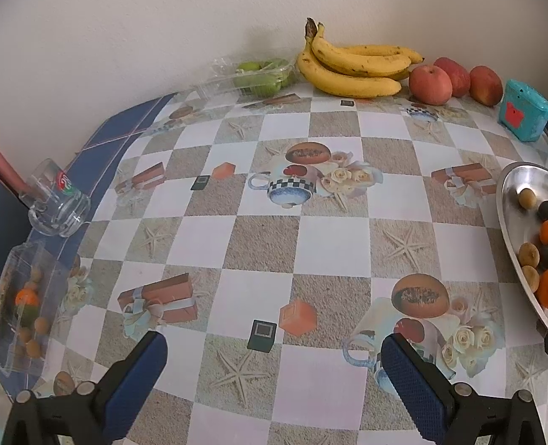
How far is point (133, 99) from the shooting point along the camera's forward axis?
21.83 inches

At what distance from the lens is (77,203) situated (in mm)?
329

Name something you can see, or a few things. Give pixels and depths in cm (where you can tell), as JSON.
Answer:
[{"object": "worktop", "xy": [335, 247], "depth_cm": 22.4}, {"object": "glass mug", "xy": [57, 205]}, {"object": "clear container", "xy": [21, 306]}]

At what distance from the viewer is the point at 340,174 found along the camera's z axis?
272 millimetres

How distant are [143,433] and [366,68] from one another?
20.53 inches

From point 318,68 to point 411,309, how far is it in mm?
369

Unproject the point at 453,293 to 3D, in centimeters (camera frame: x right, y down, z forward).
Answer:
(15.3, 5.4, 17.6)

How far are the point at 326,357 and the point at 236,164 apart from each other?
24.0cm

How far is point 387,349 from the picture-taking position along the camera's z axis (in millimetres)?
93

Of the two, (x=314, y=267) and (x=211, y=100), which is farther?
(x=211, y=100)

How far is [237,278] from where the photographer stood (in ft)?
0.73

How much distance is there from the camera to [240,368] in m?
0.18

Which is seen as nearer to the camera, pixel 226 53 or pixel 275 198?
pixel 275 198

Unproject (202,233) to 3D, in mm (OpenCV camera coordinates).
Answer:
(-74, 11, 263)

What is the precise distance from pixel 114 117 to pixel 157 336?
70.9 cm

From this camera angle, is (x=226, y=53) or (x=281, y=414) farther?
(x=226, y=53)

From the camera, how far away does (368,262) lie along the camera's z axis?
0.21 m

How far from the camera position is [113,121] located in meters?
0.56
